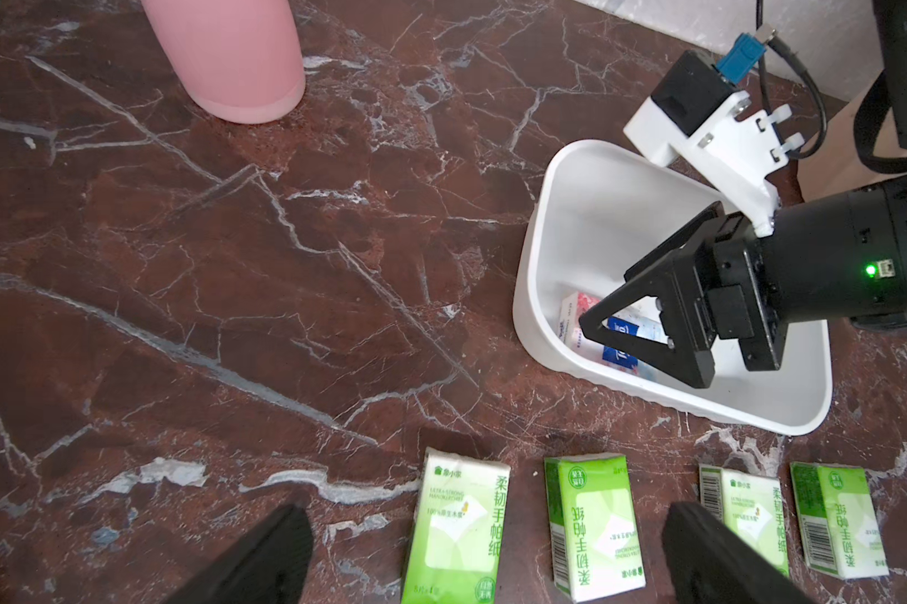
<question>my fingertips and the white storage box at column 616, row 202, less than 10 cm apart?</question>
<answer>no</answer>
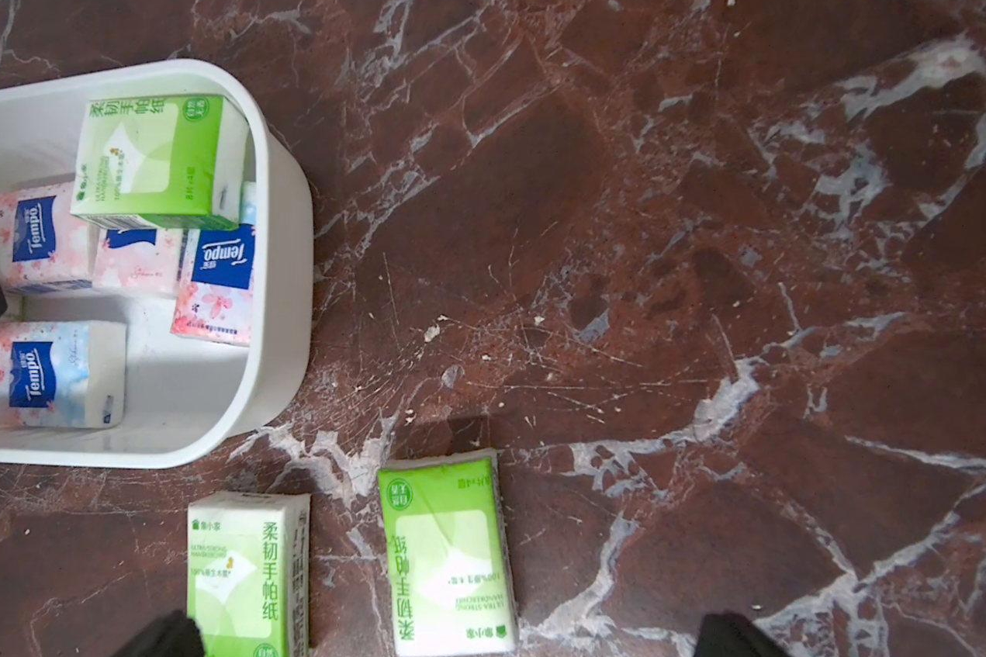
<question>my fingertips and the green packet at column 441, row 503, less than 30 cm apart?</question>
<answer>yes</answer>
